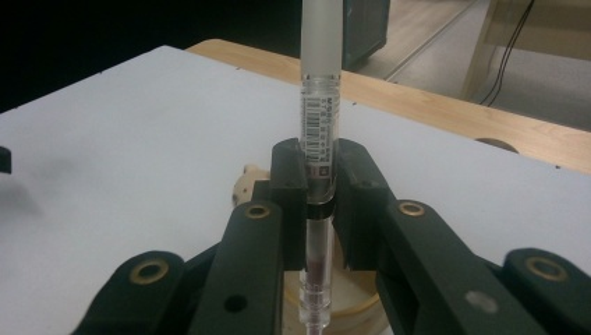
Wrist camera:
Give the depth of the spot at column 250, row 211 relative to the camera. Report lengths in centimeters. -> 6.9cm
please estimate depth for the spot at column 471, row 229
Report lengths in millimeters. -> 226mm
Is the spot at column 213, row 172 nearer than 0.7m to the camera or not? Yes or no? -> Yes
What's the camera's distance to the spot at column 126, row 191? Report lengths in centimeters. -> 28.6cm
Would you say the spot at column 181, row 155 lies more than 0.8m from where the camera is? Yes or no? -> No
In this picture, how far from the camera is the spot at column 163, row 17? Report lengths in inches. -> 30.0in
